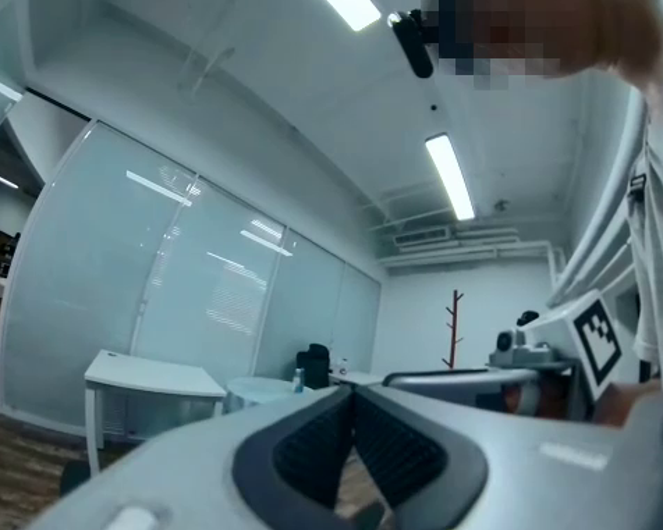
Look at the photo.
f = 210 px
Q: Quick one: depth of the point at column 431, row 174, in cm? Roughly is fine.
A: 295 cm.
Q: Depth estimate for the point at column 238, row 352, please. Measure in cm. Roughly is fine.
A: 222 cm.
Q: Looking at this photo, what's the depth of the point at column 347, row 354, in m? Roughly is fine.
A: 3.57 m.
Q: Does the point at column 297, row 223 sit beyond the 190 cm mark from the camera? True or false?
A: True.
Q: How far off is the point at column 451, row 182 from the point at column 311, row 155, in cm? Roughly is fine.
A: 222 cm.
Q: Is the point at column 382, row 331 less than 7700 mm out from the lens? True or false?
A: True.
